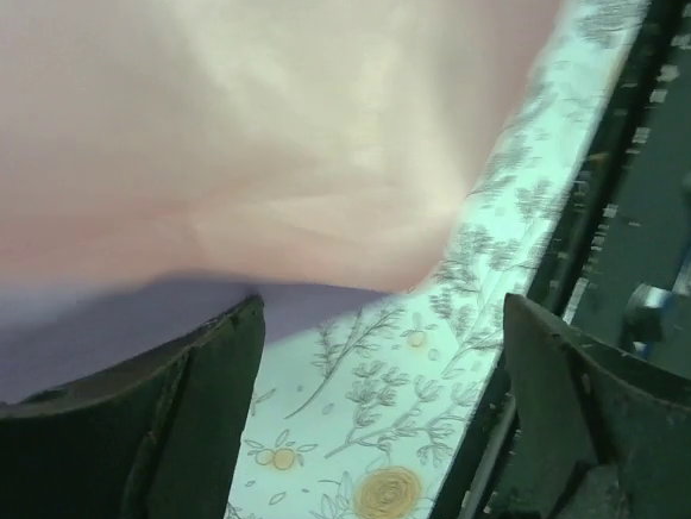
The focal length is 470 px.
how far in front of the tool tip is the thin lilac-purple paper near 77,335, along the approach Around 0.022 metres.
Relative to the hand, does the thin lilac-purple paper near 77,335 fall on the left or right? Left.
